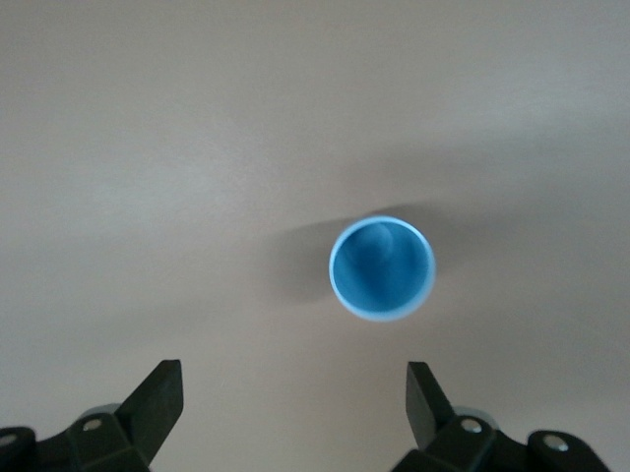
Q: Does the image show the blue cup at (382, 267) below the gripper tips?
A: No.
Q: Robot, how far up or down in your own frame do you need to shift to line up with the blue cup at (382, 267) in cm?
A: Should be 1.6 cm up.
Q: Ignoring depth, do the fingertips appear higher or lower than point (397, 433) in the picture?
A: In the picture, the fingertips appear higher than point (397, 433).
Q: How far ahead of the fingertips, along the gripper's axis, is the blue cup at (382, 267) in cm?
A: The blue cup at (382, 267): 21.9 cm.
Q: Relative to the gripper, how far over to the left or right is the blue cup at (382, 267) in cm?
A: 7.4 cm to the right, more or less.
